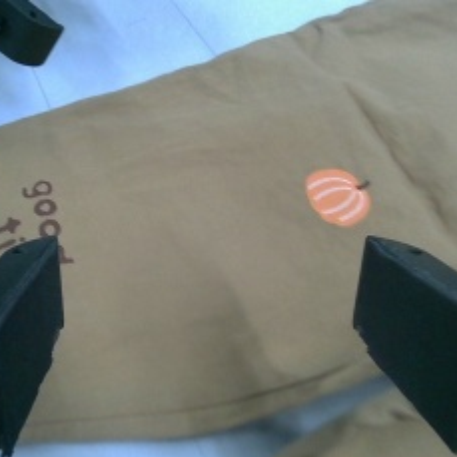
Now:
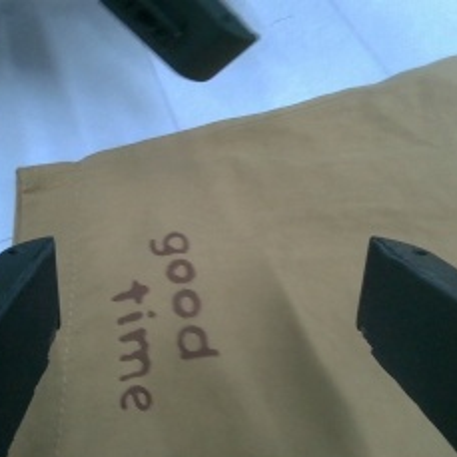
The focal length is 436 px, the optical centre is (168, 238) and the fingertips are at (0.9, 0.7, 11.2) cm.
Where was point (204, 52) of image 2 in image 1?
[30, 42]
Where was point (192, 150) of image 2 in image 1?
[59, 122]
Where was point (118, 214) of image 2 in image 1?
out of view
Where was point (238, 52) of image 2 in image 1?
[55, 40]
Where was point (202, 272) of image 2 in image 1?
[62, 206]
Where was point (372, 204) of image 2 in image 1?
[192, 147]
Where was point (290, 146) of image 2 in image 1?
[135, 113]
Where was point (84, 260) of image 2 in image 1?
out of view
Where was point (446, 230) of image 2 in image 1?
[247, 160]
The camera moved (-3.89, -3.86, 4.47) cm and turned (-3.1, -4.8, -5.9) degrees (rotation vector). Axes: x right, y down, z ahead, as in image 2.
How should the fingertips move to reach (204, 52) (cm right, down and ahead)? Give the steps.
In image 1: (30, 42)
Lens distortion: small
Corrected for the turn = (30, 42) rotated by (3.1, 4.8, 5.9) degrees = (88, 6)
Disparity in x = 88 − 204 = -116 px
Pixels from centre = 88 − 168 = -80 px
Depth = (focal length × move right − pixels from centre × move ahead) ÷ disparity = (436 × (-3.89) − (-80) × 4.47) ÷ (-116) = (-1696.04 − (-357.6)) ÷ (-116) = -1338.44 ÷ (-116) = 11.5 cm
Right of the camera = (x − centre x) × depth ÷ focal length = (204 − 168) × 11.5 ÷ 436 = 0.9 cm
Down from the camera = (y − centre y) × depth ÷ focal length = (52 − 238) × 11.5 ÷ 436 = -4.9 cm
Offset = (right, down, depth) − fingertips = (0.9, -4.9, 11.5) − (0.9, 0.7, 11.2) = (0.0, -5.6, 0.3) cm
Between the fingers? no
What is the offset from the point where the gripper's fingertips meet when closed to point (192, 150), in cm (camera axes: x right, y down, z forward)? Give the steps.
In image 1: (59, 122)
Lens distortion: small
Corrected for the turn = (59, 122) rotated by (3.1, 4.8, 5.9) degrees = (109, 90)
Disparity in x = 109 − 192 = -83 px
Pixels from centre = 109 − 168 = -59 px
Depth = (focal length × move right − pixels from centre × move ahead) ÷ disparity = (436 × (-3.89) − (-59) × 4.47) ÷ (-83) = (-1696.04 − (-263.73)) ÷ (-83) = -1432.31 ÷ (-83) = 17.3 cm
Right of the camera = (x − centre x) × depth ÷ focal length = (192 − 168) × 17.3 ÷ 436 = 1.0 cm
Down from the camera = (y − centre y) × depth ÷ focal length = (150 − 238) × 17.3 ÷ 436 = -3.5 cm
Offset = (right, down, depth) − fingertips = (1.0, -3.5, 17.3) − (0.9, 0.7, 11.2) = (0.1, -4.2, 6.1) cm
Between the fingers? no
